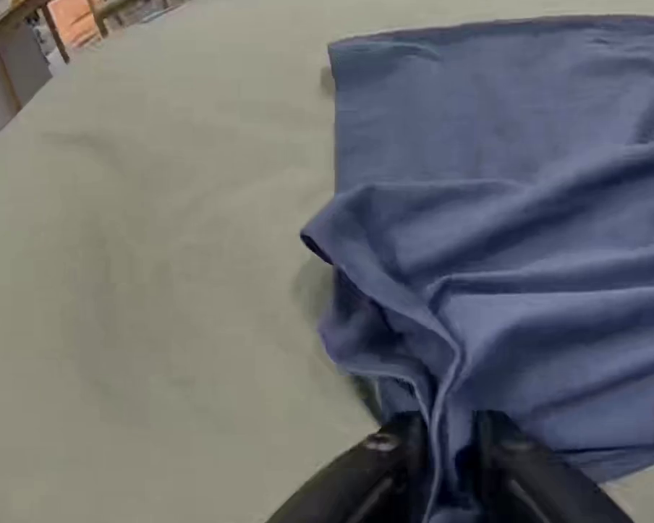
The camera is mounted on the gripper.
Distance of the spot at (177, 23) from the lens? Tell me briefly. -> 26.0 inches or so.
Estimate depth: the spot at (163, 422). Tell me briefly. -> Somewhere near 6.2 inches.
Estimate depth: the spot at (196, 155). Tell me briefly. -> It's about 10.9 inches away.
